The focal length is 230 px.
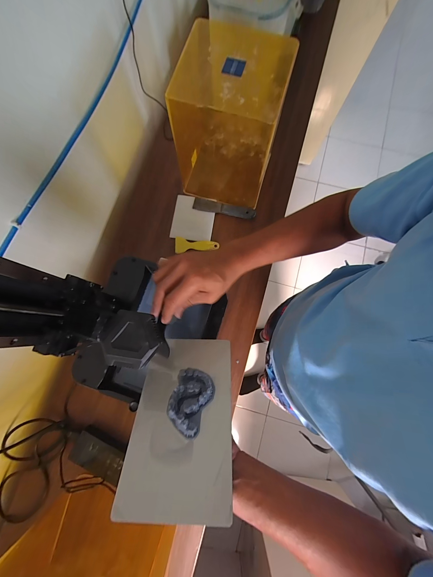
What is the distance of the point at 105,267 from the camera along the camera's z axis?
2.213 feet

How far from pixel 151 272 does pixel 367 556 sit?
1.670ft

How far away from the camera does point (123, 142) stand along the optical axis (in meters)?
0.641

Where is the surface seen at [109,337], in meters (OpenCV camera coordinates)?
(-0.136, 0.062, 0.285)

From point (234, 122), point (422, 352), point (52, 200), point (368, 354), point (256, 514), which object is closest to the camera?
point (422, 352)

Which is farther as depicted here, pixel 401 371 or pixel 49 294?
pixel 49 294

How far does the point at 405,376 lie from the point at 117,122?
787 millimetres

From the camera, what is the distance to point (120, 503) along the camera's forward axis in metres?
0.255

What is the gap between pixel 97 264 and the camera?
2.189ft

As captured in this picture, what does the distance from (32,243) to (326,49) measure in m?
1.310

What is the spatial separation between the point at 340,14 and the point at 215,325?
1.277 m

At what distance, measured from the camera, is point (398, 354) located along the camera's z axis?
0.206 metres

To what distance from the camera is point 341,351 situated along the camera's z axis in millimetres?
276

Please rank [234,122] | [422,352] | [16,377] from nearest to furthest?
[422,352]
[234,122]
[16,377]

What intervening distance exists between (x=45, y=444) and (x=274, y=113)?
879 mm

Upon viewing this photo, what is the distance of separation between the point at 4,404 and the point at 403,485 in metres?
0.695

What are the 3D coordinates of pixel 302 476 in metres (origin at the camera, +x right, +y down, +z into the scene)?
(0.461, 1.005, 1.204)

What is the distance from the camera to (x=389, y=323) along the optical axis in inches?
8.88

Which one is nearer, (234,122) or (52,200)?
(234,122)

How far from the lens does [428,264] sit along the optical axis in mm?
213

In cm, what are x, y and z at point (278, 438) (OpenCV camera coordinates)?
(35.1, 84.9, 127.7)

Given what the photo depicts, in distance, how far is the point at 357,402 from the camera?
0.252 meters
